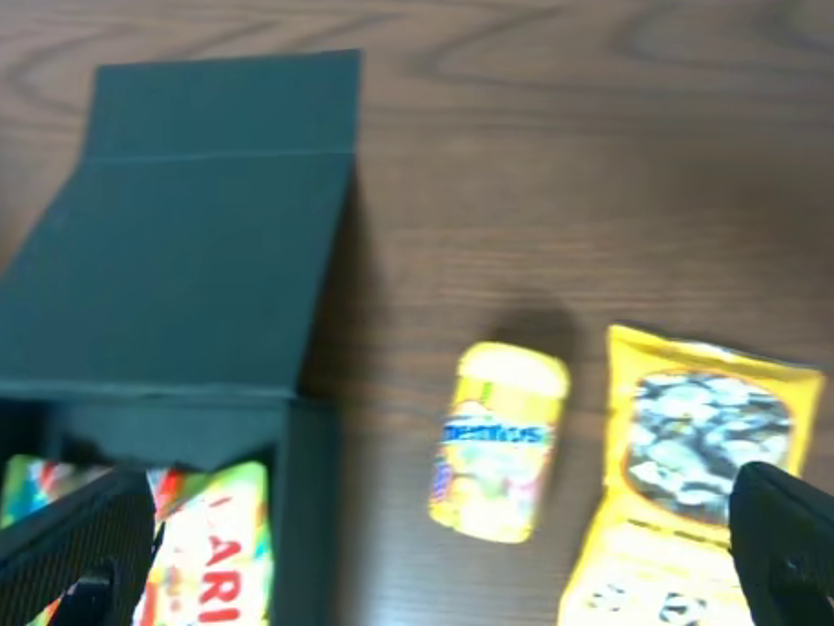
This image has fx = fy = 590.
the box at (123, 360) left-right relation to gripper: left
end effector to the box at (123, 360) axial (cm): 18.5
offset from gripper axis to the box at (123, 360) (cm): 15.8 to the left, 8.3 down
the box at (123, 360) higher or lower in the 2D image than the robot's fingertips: higher
